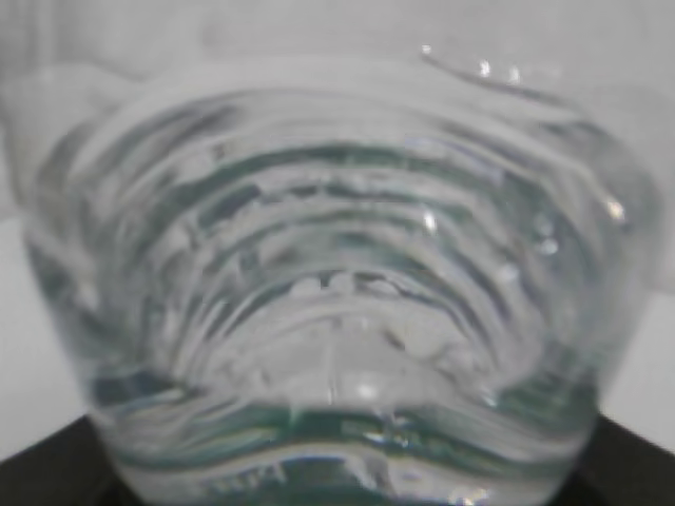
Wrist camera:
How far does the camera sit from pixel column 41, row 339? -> Maybe 323 mm.
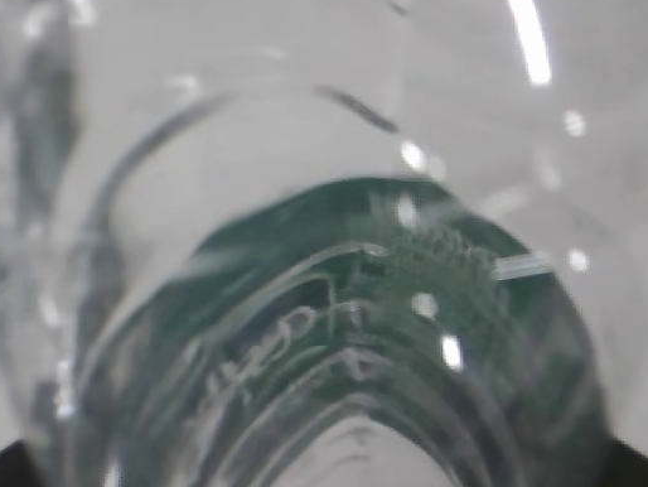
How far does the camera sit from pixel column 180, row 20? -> Maybe 312 mm.
